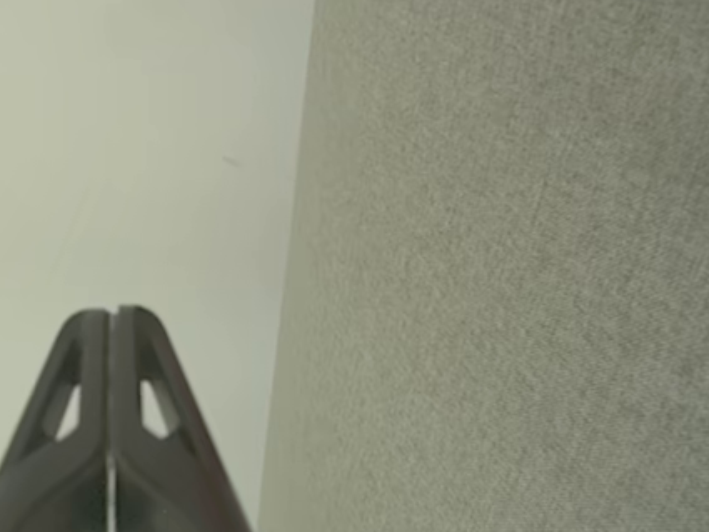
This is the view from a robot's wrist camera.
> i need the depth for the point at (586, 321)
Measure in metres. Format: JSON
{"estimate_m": 0.220}
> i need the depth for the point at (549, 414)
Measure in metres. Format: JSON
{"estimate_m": 0.233}
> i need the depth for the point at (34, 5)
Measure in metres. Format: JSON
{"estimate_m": 0.482}
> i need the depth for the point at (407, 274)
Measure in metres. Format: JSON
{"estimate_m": 0.316}
